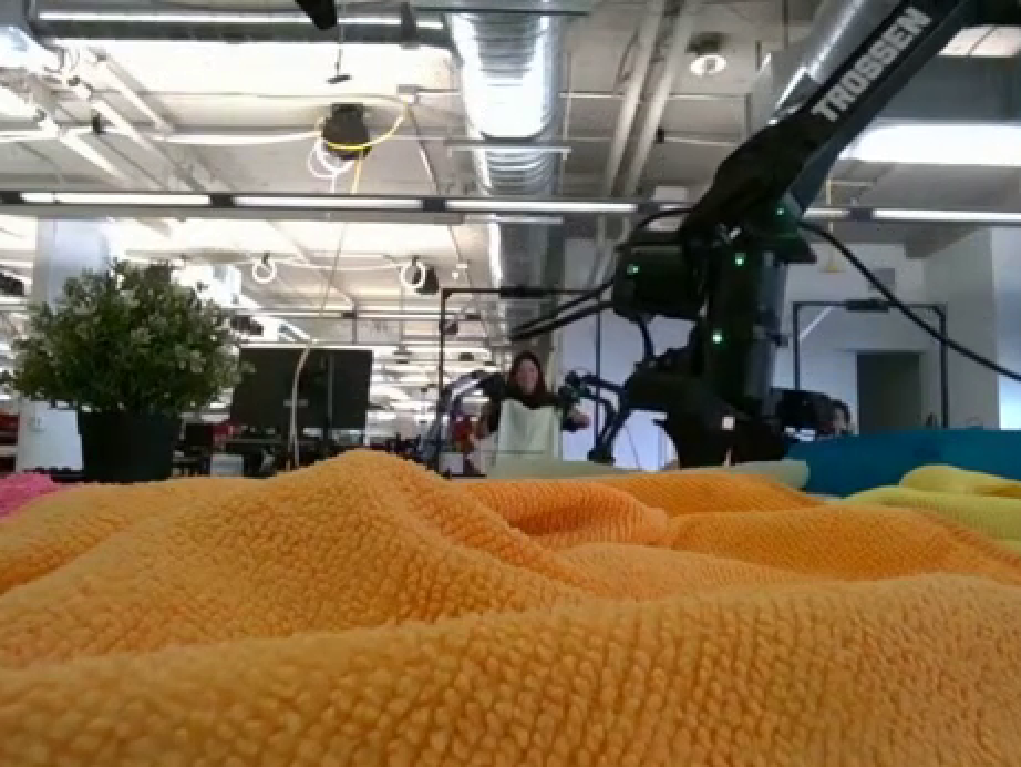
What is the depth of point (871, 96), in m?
0.510
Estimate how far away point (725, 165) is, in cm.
54.7
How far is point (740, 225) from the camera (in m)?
0.547
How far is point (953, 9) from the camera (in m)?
0.487
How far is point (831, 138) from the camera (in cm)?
52.3
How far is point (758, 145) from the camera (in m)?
0.535
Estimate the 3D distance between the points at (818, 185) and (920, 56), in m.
0.104
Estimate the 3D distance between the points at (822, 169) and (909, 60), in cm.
8.6
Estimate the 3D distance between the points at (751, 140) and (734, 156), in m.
0.016
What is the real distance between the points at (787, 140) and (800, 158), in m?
0.019
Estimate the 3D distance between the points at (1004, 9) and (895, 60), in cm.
9.0
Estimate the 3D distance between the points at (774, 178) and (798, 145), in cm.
2.9
